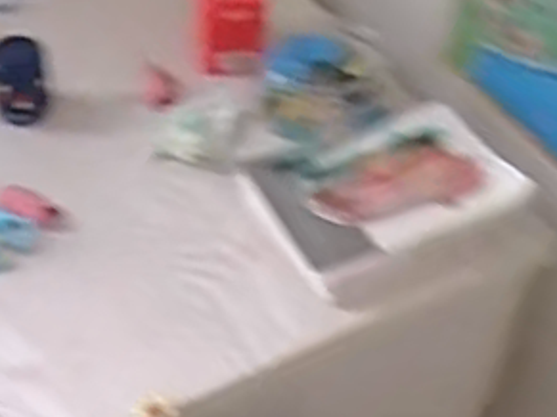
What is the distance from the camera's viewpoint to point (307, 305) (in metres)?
0.857

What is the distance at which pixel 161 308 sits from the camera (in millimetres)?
864

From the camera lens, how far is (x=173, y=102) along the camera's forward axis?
101.0 centimetres

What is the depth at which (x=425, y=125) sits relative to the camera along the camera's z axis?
971 millimetres

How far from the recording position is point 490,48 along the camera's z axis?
1.020 metres

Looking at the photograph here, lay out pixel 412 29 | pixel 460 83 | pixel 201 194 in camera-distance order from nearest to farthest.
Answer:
1. pixel 201 194
2. pixel 460 83
3. pixel 412 29

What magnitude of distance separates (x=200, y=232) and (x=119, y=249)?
0.231 feet

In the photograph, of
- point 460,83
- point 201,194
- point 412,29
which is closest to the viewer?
point 201,194

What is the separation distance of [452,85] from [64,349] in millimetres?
478

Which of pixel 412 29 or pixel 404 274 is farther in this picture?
pixel 412 29

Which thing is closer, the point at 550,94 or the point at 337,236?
the point at 337,236

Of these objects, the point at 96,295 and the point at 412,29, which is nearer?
the point at 96,295

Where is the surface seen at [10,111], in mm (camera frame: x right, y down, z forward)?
(-248, -89, 995)

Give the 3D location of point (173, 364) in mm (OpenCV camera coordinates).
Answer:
(-80, 119, 823)

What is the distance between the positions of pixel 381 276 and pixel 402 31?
0.627 m

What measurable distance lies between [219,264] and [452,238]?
0.633 ft

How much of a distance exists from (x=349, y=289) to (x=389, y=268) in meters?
0.039

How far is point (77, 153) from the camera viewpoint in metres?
0.982

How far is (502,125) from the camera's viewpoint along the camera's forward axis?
1.036m

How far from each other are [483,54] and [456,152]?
12.6 cm

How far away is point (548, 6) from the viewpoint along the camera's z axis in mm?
941

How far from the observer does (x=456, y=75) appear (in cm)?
106.9

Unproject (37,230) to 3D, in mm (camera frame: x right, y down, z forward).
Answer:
(-204, 19, 911)
